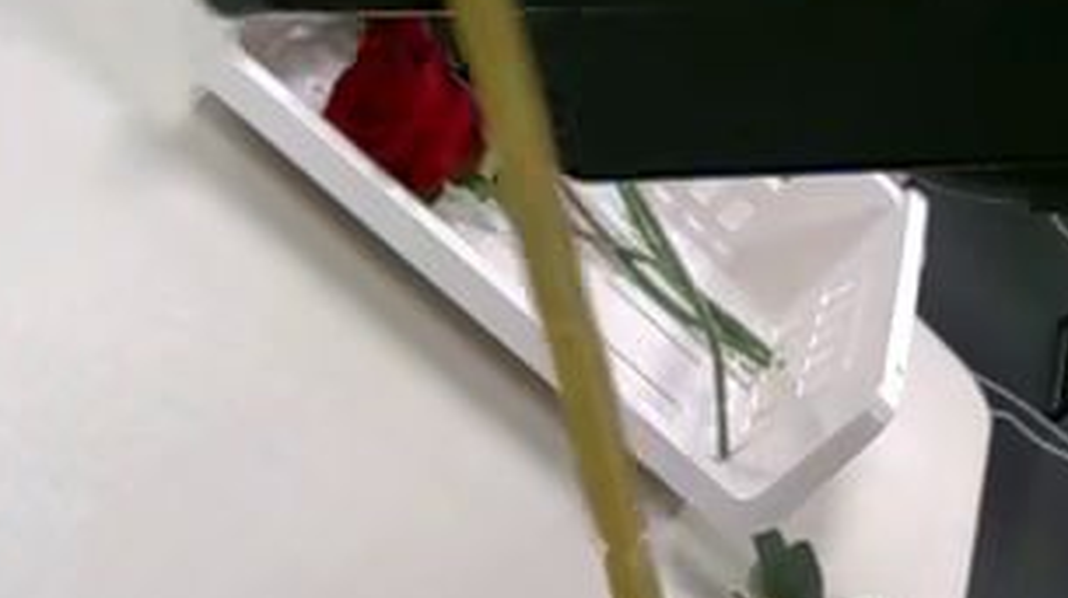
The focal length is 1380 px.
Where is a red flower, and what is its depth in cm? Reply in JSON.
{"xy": [400, 96], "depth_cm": 63.1}
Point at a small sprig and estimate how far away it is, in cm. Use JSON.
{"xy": [786, 592], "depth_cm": 70.2}
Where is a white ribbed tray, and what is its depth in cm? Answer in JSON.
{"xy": [835, 281], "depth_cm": 84.0}
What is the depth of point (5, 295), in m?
0.493
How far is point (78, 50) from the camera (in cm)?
59.5
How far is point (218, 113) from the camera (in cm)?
63.6
